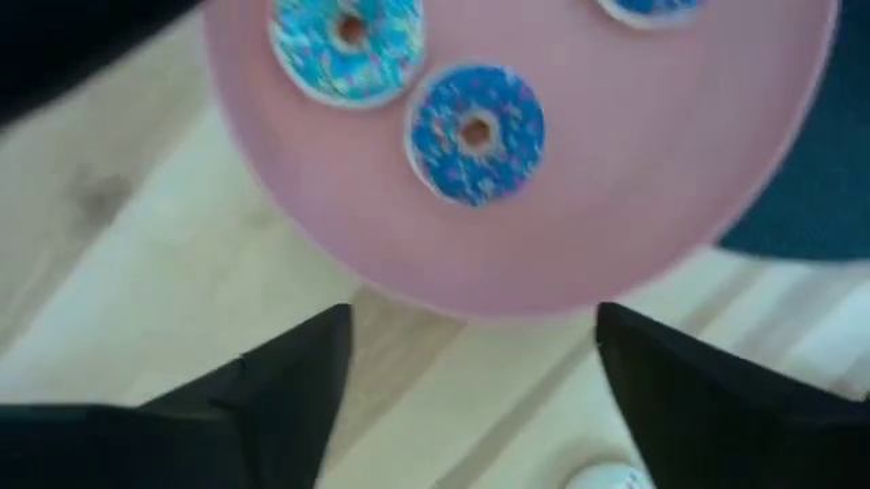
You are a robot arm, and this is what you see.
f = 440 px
Tapping the pink plate at x=674, y=103 on its right edge sends it which way, toward the centre or away from the centre of the image? Answer: toward the centre
Suppose the robot wants the pink plate at x=674, y=103 to leave its view as fast as possible. Should it rotate the camera left or right? Answer: left
